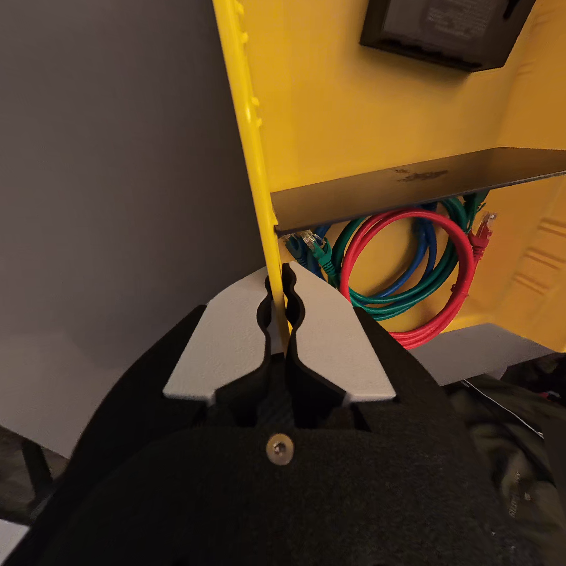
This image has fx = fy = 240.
Seen from the camera, the yellow bin near (336, 128) lies at a depth of 158 mm.
Comparing the surface at (540, 514) and the surface at (39, 113), the more distant object is the surface at (540, 514).
The camera sees the surface at (68, 284) at a depth of 194 mm.
Of the surface at (457, 111) and the surface at (510, 28), the one with the larger depth is the surface at (457, 111).
